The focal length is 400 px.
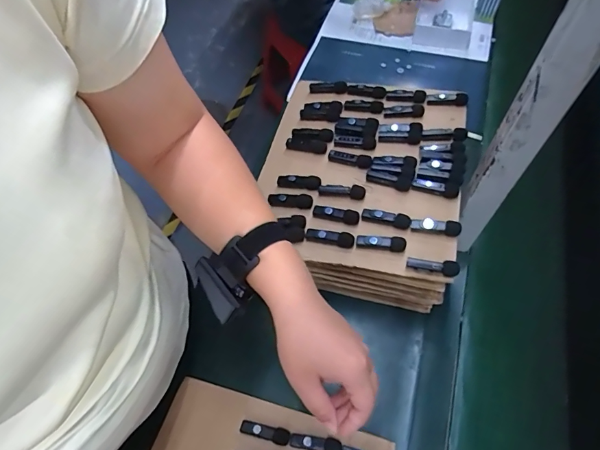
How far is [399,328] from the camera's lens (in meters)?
0.577

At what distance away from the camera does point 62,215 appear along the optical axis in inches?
8.75

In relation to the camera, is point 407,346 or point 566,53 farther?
point 407,346

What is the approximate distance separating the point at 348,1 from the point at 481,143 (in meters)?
0.547

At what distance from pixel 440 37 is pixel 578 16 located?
63.3 centimetres

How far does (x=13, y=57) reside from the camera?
191 mm

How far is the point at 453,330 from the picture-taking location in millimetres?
570

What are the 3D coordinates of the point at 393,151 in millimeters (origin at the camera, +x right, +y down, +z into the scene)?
(144, -113, 594)

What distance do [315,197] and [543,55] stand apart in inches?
12.74

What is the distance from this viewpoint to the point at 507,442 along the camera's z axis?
0.489m

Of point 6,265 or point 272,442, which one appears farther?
point 272,442

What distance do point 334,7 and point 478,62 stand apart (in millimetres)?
418

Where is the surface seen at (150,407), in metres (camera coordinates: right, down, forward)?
(-0.168, 0.207, 0.467)

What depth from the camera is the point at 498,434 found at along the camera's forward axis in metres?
0.497

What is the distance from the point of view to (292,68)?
4.778 ft

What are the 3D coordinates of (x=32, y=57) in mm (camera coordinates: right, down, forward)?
(-124, -78, 196)

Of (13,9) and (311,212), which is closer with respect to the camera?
(13,9)

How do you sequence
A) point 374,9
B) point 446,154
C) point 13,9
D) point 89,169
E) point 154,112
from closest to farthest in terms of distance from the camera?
point 13,9
point 89,169
point 154,112
point 446,154
point 374,9

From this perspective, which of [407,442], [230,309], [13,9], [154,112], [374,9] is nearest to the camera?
[13,9]

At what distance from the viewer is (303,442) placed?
501 mm

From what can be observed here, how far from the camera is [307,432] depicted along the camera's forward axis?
507 millimetres

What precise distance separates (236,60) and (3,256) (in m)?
1.943

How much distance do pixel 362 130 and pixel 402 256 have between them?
0.720 ft
